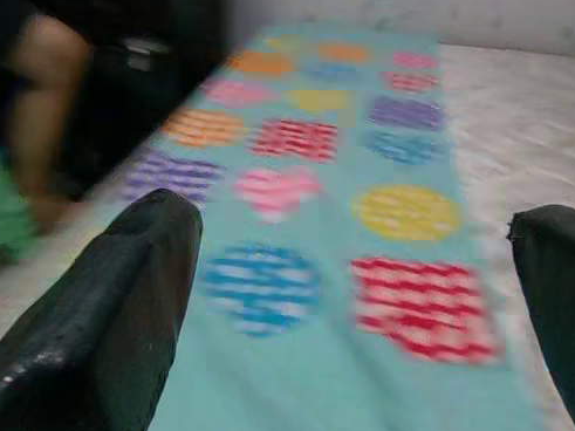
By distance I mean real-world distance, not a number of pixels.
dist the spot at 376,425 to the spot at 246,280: 189 mm
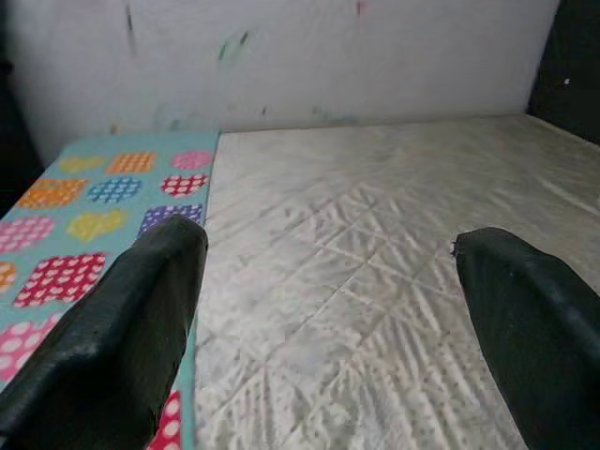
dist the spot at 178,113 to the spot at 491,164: 1010 mm
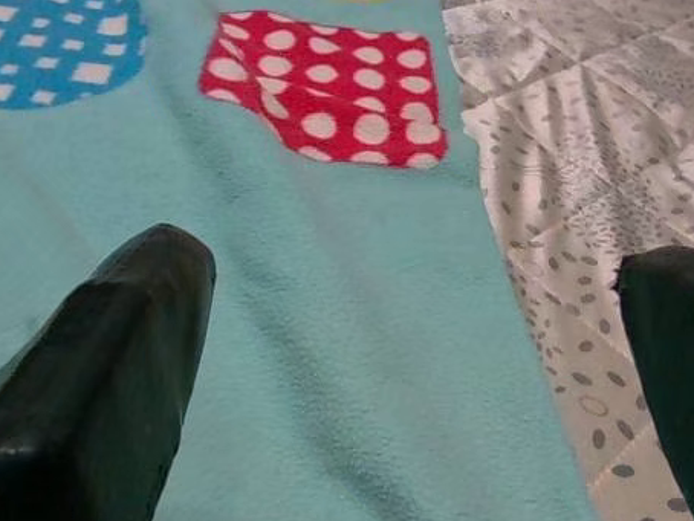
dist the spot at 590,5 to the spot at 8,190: 449 mm
